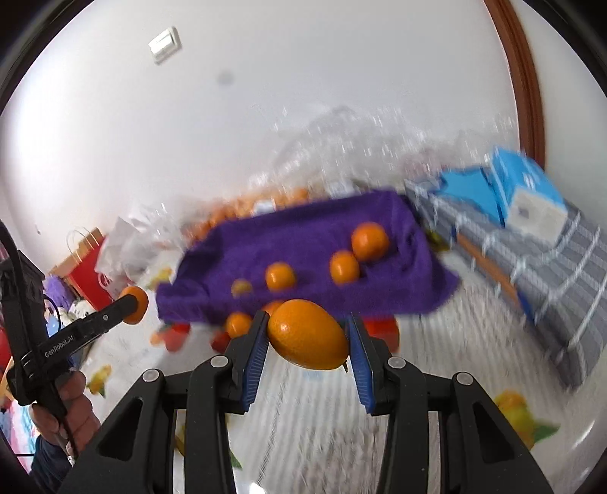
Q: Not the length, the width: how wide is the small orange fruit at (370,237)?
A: Width-wise, the small orange fruit at (370,237) comes in at 1.7 inches.
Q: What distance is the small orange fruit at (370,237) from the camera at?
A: The distance from the camera to the small orange fruit at (370,237) is 9.9 inches.
